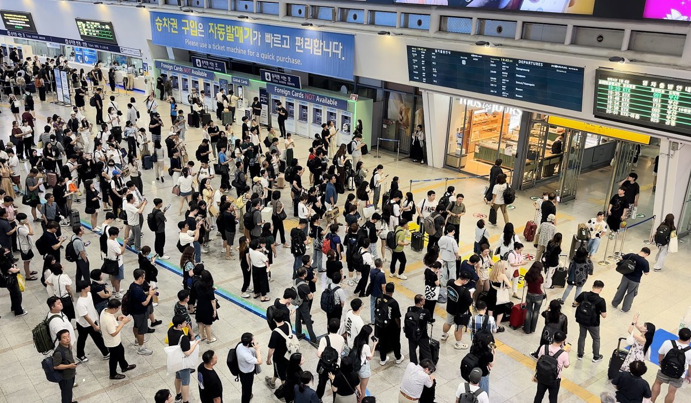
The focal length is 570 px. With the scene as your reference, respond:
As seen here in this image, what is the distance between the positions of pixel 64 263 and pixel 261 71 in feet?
46.0

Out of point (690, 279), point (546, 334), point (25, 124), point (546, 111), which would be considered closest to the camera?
point (546, 334)

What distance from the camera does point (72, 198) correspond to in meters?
15.9

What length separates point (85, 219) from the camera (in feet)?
49.3

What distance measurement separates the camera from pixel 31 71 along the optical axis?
32.6 metres

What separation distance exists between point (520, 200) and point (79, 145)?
14.1 m

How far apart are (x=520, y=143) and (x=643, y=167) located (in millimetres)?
6165

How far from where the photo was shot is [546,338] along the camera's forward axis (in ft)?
27.2

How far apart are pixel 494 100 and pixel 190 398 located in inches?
463

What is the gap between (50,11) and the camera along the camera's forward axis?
34.2 metres

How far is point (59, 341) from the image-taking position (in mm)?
7711

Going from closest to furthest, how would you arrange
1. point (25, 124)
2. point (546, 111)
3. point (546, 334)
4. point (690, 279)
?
point (546, 334), point (690, 279), point (546, 111), point (25, 124)

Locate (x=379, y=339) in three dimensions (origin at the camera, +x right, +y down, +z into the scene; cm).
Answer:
(53, 215, 891)

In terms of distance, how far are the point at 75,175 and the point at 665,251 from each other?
49.0 ft

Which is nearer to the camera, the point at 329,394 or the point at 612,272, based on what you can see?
the point at 329,394

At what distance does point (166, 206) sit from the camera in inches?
617

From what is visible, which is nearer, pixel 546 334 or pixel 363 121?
pixel 546 334

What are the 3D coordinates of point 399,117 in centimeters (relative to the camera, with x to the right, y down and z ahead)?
(199, -312, 2116)

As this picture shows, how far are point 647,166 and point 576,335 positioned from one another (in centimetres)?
1292

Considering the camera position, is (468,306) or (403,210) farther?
(403,210)

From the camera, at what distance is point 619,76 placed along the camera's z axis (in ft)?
42.8

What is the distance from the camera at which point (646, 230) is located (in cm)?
1495

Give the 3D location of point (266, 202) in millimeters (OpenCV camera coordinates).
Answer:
(-2067, 23, 15039)
